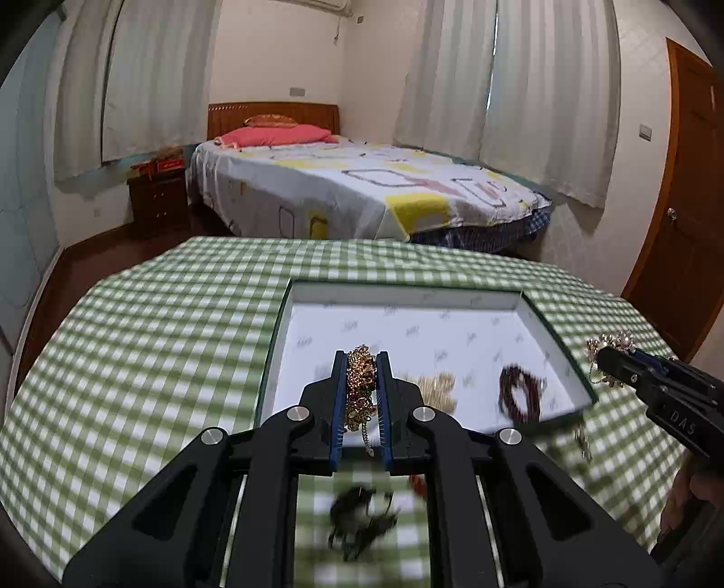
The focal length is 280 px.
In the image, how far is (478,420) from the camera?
22.7 cm

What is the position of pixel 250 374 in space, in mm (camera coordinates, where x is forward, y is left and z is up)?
(252, 110, -81)

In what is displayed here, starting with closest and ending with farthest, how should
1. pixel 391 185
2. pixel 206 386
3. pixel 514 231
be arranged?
pixel 206 386 → pixel 391 185 → pixel 514 231

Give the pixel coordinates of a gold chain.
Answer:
[361,385]

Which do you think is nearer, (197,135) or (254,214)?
(254,214)

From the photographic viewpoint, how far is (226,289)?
36.3 centimetres

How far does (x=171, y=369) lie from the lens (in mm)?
235

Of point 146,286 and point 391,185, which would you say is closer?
point 146,286

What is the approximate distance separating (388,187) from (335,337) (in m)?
0.50

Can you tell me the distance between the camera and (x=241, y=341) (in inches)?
11.24

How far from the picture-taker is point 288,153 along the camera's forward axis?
1.32m

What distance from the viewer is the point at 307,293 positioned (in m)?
0.35

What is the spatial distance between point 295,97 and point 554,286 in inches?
107.77

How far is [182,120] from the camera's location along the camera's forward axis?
4.996 ft

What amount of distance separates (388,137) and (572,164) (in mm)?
1572

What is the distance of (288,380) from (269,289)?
0.16 m

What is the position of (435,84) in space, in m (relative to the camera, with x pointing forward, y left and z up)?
(1.566, -0.532, 1.510)

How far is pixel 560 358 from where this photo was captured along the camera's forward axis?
27.4cm
